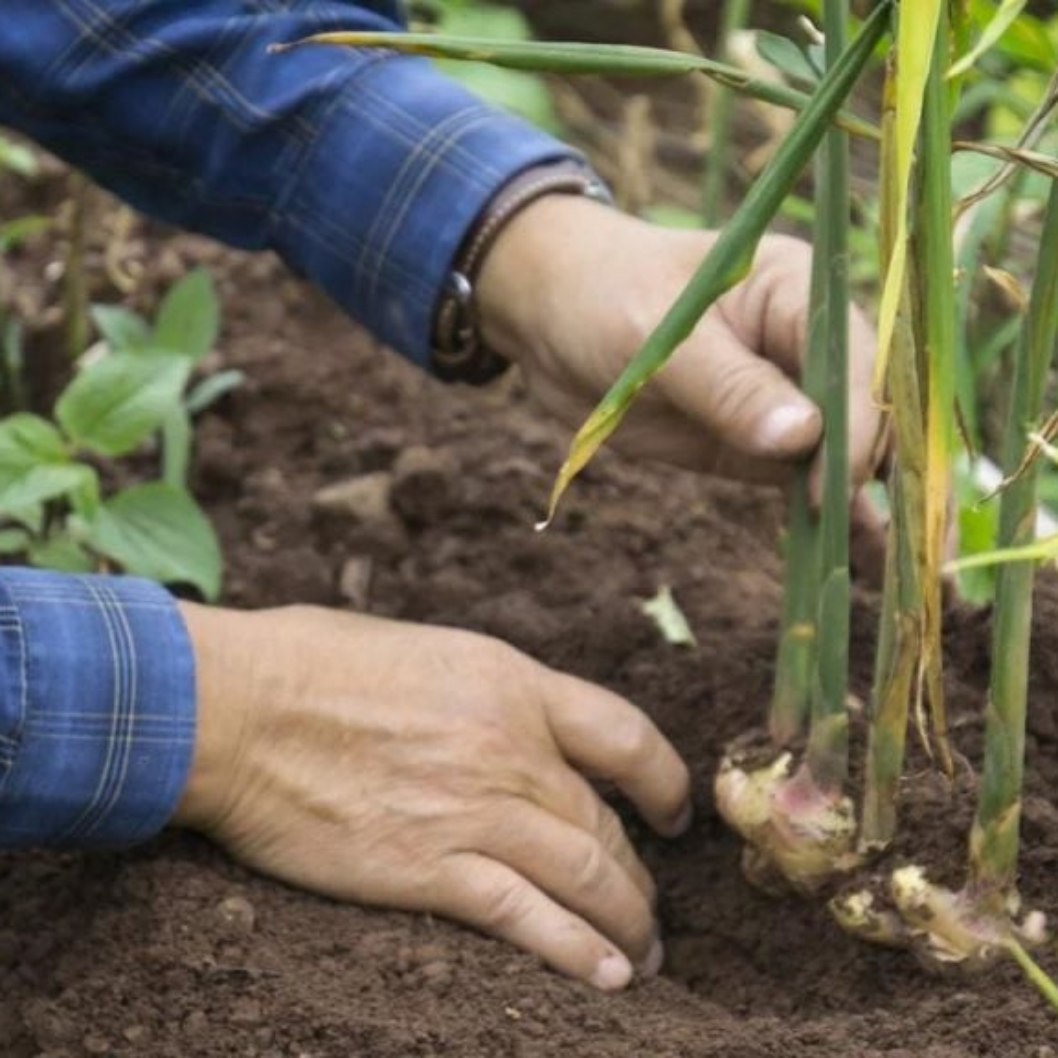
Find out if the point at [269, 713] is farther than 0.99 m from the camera Yes.
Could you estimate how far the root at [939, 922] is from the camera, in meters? The depth of the root at [939, 922] is 1.30 m.
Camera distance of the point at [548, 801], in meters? In camera coordinates, the point at [548, 801] has a depth of 1.41 m.
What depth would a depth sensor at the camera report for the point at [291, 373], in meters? The distance from the camera to the point at [291, 373] is 1.83 m.
